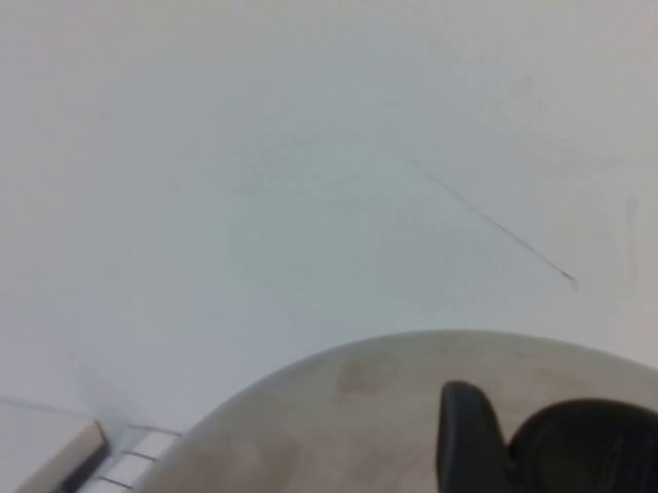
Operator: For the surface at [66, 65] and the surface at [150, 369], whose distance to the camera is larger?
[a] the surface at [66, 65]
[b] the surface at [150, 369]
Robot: [b]
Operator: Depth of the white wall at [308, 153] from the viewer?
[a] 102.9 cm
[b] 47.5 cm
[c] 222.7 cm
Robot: [b]
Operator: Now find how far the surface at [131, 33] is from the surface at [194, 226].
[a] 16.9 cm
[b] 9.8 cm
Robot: [a]
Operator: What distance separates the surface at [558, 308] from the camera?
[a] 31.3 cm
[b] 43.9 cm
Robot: [b]
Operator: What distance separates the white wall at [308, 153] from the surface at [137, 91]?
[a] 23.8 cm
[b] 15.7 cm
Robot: [b]
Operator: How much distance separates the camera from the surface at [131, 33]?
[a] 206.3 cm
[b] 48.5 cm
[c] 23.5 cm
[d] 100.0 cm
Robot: [b]
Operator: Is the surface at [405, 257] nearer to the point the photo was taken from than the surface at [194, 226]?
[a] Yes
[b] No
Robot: [a]
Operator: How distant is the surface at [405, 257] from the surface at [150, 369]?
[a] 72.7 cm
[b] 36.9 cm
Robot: [b]
